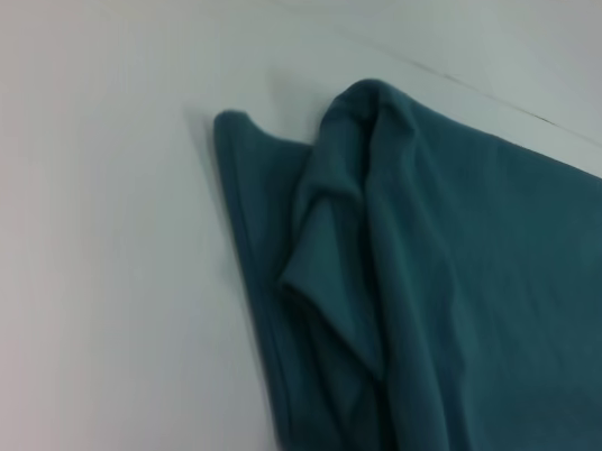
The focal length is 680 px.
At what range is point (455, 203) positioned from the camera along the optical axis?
1.217 ft

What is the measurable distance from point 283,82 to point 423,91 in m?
0.132

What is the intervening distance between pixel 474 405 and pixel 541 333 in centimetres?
9.7

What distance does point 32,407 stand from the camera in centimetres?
19.5

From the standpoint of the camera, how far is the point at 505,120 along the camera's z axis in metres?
0.512

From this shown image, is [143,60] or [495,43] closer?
[143,60]

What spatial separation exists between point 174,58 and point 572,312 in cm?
26.8

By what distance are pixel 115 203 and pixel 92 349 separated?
0.196ft

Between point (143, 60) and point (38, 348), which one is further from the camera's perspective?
point (143, 60)

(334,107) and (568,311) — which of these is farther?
(568,311)

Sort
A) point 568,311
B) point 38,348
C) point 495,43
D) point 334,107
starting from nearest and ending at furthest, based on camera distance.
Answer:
point 38,348, point 334,107, point 568,311, point 495,43

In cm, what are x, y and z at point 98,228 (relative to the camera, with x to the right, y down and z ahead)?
(-7.2, 0.1, 24.1)

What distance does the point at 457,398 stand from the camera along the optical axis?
287 mm

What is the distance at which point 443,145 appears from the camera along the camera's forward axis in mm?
411

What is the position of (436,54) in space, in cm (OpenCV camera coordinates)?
(9.9, -12.5, 50.2)

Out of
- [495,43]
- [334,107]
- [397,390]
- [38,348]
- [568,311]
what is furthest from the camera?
[495,43]

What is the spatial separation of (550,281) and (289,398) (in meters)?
0.224

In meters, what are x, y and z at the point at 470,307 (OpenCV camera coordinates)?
(0.084, 0.041, 0.341)

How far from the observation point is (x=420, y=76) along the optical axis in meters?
0.466

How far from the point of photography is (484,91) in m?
0.518

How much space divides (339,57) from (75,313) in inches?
9.95

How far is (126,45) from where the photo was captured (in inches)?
11.97

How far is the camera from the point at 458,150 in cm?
42.2
